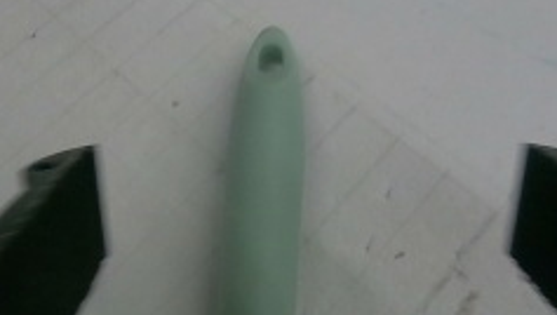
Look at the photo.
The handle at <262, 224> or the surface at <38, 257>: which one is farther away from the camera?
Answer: handle at <262, 224>
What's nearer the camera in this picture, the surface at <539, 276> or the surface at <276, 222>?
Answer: surface at <539, 276>
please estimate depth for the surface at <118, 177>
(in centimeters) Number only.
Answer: 17.4
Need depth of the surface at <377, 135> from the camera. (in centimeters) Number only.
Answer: 18.2
